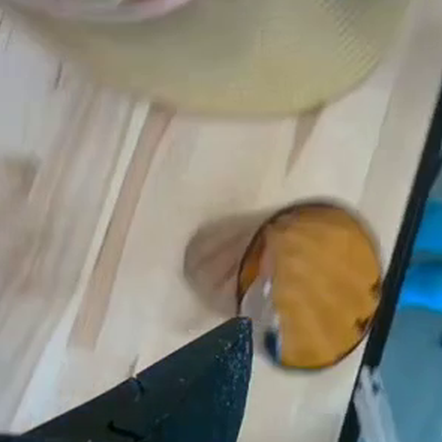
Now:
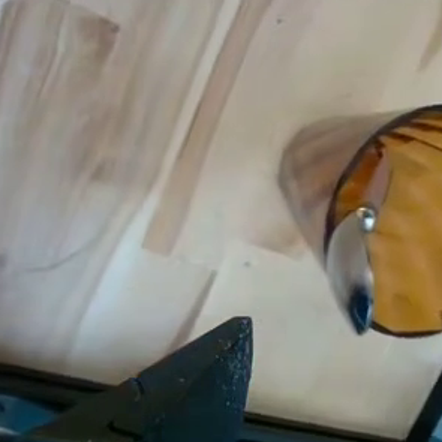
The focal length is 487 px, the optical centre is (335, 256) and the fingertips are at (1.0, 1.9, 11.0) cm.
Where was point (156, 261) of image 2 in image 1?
[82, 355]
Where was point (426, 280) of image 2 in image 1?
[314, 333]
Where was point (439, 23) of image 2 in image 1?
[295, 141]
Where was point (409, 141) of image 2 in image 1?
[286, 228]
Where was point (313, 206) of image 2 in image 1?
[224, 284]
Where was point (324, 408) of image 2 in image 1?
out of view
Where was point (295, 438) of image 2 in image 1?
out of view
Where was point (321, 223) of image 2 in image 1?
[233, 295]
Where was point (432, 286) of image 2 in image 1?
[321, 336]
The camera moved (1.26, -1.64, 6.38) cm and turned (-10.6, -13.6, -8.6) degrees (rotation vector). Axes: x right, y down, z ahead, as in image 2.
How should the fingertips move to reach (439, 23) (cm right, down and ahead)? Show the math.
Same point in image 1: (295, 141)
Lens distortion: small, but the shift is too small to rely on once the turn is undone
Estimated depth ~ 27.6 cm
Right of the camera = (x - centre x) * depth / focal length = (439 - 335) * 27.6 / 487 = 5.9 cm
Down from the camera = (y - centre y) * depth / focal length = (23 - 256) * 27.6 / 487 = -13.2 cm
Offset = (right, down, depth) - fingertips = (5.9, -13.2, 27.6) - (1.0, 1.9, 11.0) = (4.9, -15.1, 16.6) cm
Would the fingertips close on that exact spot? no
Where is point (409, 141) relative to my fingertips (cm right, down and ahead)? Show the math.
Same point in image 1: (286, 228)
Lens distortion: small
With the camera's turn undone = (286, 228) rotated by (10.6, 13.6, 8.6) degrees = (414, 137)
Shift in x = 414 - 409 = 5 px, too small to triangulate
Estimated depth ~ 21.7 cm
Right of the camera = (x - centre x) * depth / focal length = (409 - 335) * 21.7 / 487 = 3.3 cm
Down from the camera = (y - centre y) * depth / focal length = (141 - 256) * 21.7 / 487 = -5.1 cm
Offset = (right, down, depth) - fingertips = (3.3, -5.1, 21.7) - (1.0, 1.9, 11.0) = (2.3, -7.0, 10.7) cm
Would the fingertips close on that exact spot? no
